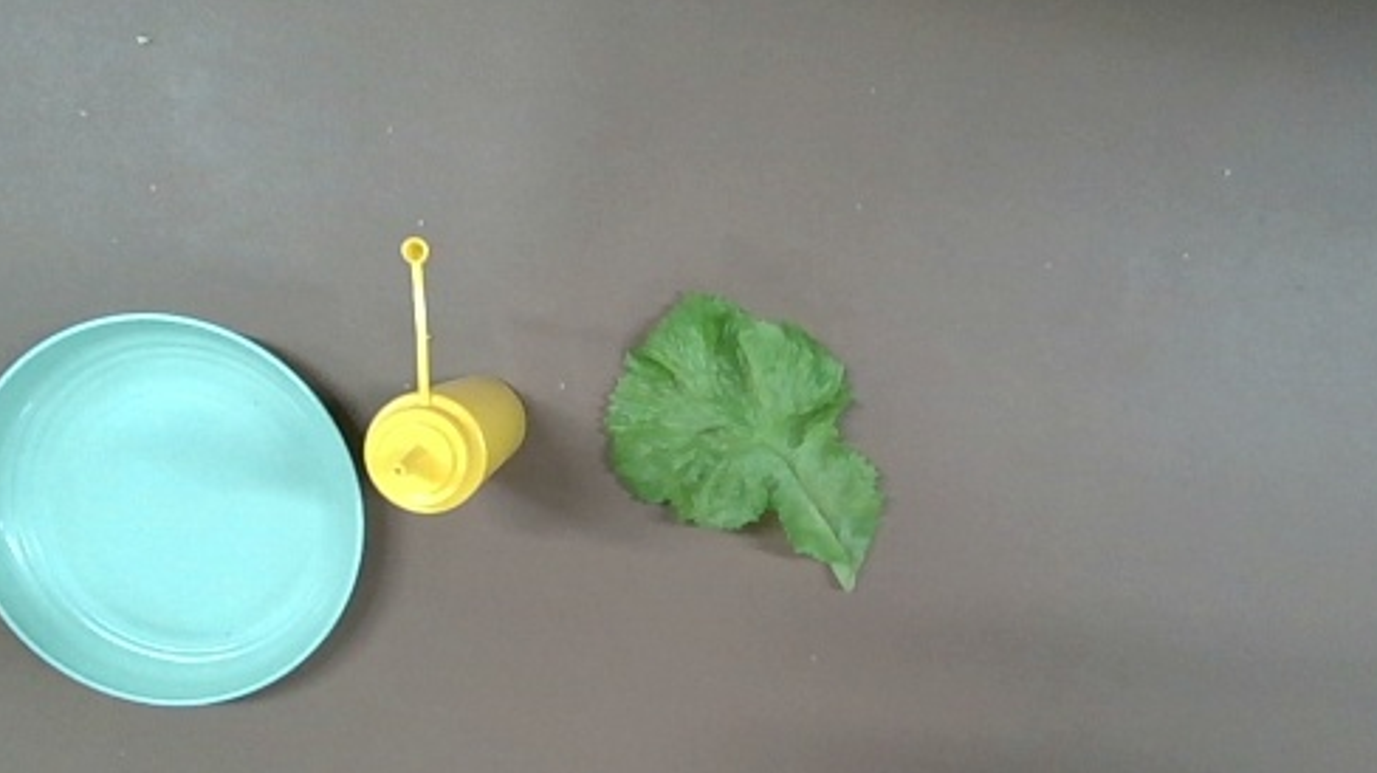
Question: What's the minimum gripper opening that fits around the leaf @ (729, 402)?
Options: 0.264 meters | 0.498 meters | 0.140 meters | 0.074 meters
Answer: 0.140 meters

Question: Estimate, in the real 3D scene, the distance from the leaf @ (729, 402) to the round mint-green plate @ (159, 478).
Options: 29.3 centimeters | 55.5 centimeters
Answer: 29.3 centimeters

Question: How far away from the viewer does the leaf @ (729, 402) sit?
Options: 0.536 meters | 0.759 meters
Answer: 0.536 meters

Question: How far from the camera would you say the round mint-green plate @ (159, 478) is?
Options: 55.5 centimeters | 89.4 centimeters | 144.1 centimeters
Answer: 55.5 centimeters

